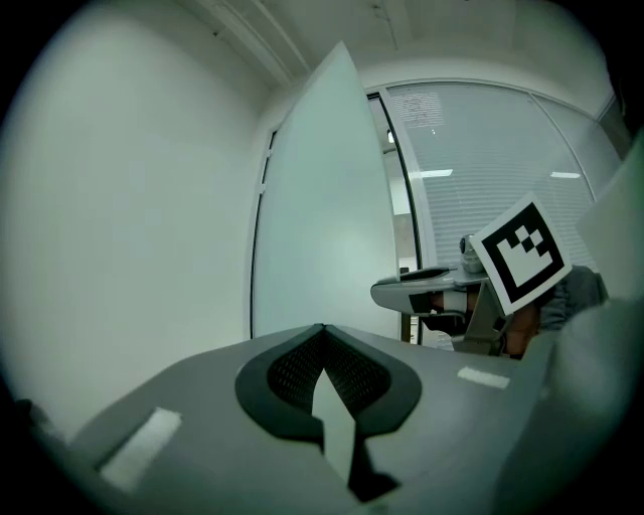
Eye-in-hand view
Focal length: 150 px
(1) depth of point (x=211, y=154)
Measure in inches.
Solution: 31.9 in
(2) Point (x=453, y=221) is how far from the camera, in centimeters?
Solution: 46.3 cm
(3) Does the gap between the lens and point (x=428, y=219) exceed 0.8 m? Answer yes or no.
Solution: no
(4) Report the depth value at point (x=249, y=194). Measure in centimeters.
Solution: 96.6 cm
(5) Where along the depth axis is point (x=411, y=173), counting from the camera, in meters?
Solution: 0.552 m
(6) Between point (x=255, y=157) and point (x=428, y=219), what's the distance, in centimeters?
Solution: 126.3 cm
